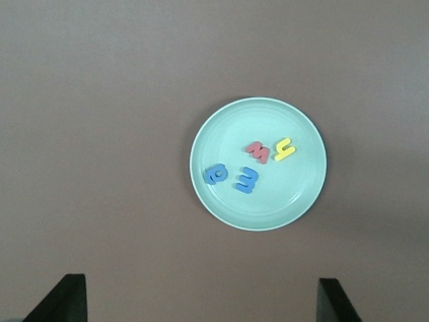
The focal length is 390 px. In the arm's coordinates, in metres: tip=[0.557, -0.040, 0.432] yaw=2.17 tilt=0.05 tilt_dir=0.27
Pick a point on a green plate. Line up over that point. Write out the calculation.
Green plate: pixel (257, 204)
Where the gripper would land: (225, 151)
Offset right in the picture ≈ 0.049 m
Offset up in the picture ≈ -0.083 m
Picture right, in the arm's axes = (cos(yaw), sin(yaw)) = (cos(2.17), sin(2.17)) = (-0.564, 0.826)
Picture up, in the arm's axes = (-sin(yaw), cos(yaw)) = (-0.826, -0.564)
Move = offset right * picture right + offset up * picture up = 0.049 * (-0.564, 0.826) + (-0.083) * (-0.826, -0.564) = (0.041, 0.087) m
New position = tip + move = (0.557, -0.040) + (0.041, 0.087) = (0.598, 0.047) m
Length of the move = sqrt(0.041^2 + 0.087^2) = 0.096 m
Lined up before the move (within 0.02 m)? 0.096 >= 0.02, so no
